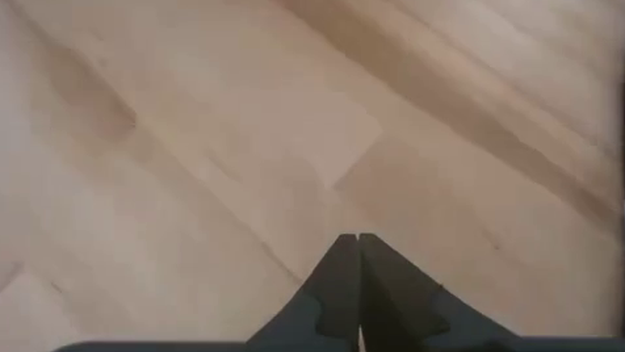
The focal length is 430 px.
From the lens, pixel <389, 256> is about 9 centimetres away.
Pixel <293, 193> has a depth from the camera of 22 centimetres.
The depth at pixel <612, 205> is 22 centimetres.
Measured from the camera, pixel <418, 301> is 7 centimetres away.
From pixel <293, 193> to pixel <355, 50> it is 9 centimetres.
From pixel <46, 100> to pixel <502, 172> it is 26 centimetres.
